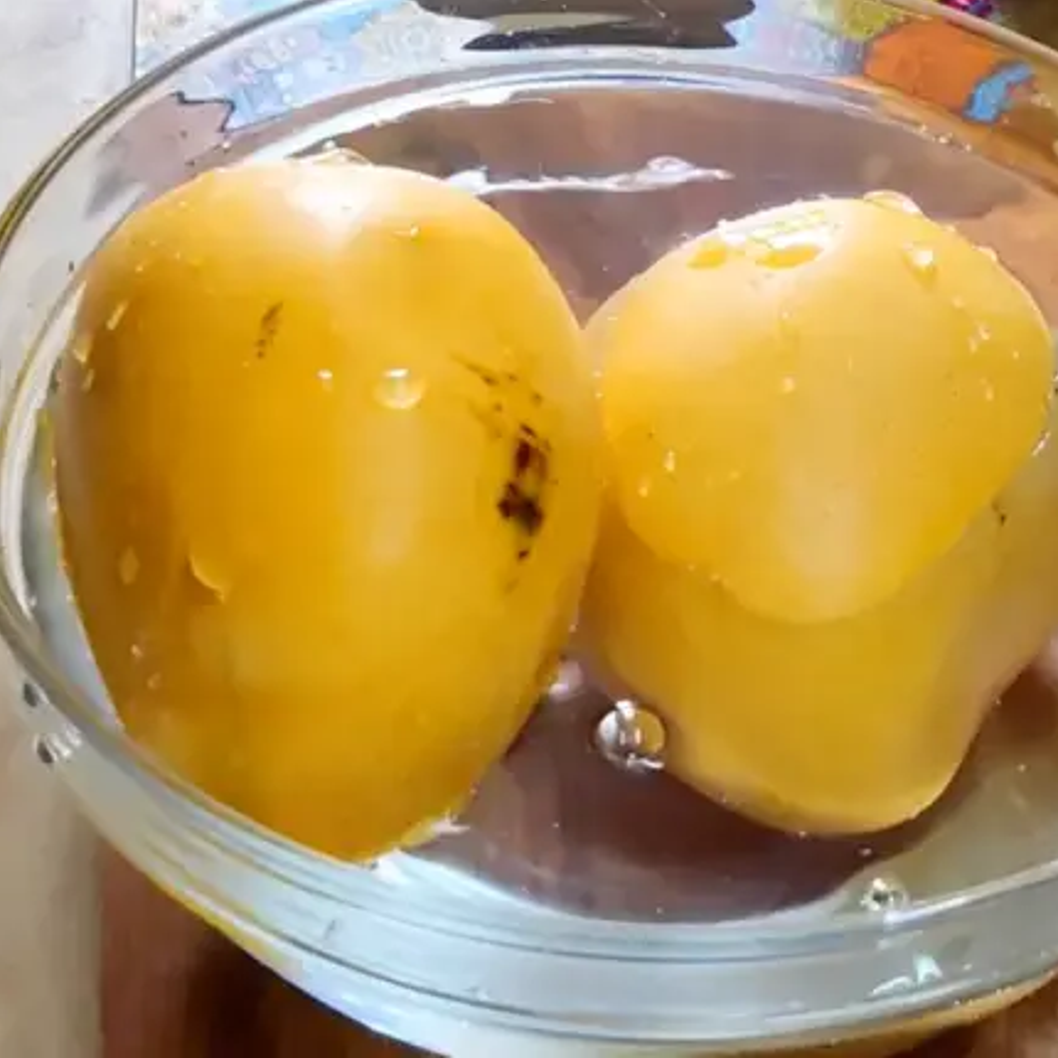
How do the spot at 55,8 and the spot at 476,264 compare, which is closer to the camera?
the spot at 476,264

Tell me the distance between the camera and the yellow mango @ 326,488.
44.3 cm

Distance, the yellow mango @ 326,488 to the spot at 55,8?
28.9 cm

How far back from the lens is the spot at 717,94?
61.5 cm

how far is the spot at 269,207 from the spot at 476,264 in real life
3.2 cm

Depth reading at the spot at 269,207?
46.0 cm

